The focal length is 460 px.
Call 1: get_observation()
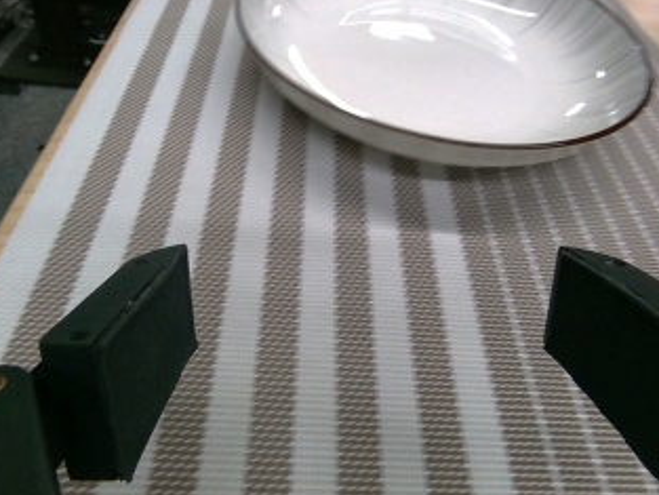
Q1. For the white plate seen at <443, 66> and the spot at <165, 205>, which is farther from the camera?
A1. The white plate seen at <443, 66> sits farther back.

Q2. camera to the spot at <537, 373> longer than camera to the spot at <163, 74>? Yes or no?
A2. No

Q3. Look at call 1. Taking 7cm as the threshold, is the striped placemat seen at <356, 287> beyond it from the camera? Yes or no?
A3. Yes

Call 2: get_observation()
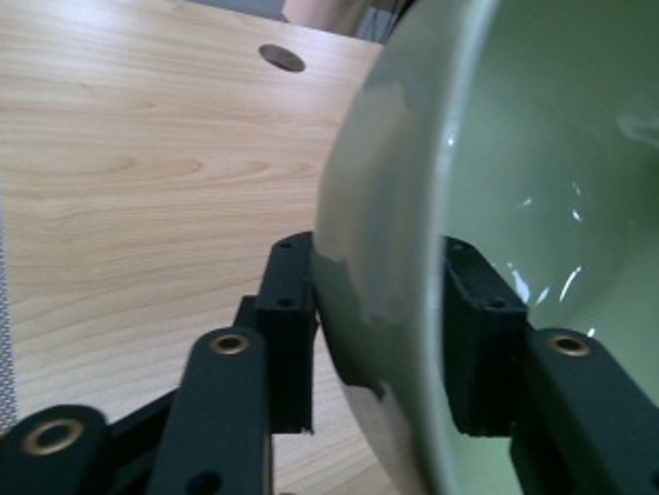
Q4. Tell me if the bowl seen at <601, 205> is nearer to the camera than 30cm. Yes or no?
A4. Yes

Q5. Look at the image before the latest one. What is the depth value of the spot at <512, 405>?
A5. Looks like 12.9cm.

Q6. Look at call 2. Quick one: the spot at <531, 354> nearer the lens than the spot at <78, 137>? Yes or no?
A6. Yes

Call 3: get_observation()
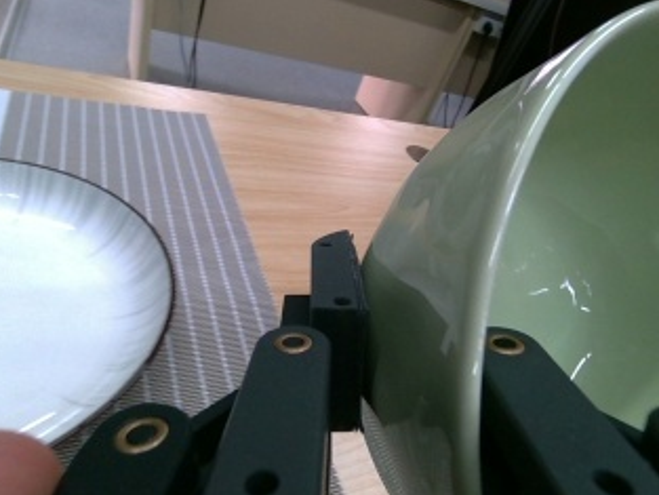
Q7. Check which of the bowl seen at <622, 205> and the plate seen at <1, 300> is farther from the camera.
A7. Farther: the plate

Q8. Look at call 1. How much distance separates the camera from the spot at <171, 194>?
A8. Roughly 16.3cm.

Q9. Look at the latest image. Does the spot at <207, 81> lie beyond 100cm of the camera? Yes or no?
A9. Yes

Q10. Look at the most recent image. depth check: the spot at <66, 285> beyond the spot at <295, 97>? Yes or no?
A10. No

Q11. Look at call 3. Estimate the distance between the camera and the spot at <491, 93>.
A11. Looks like 152.4cm.

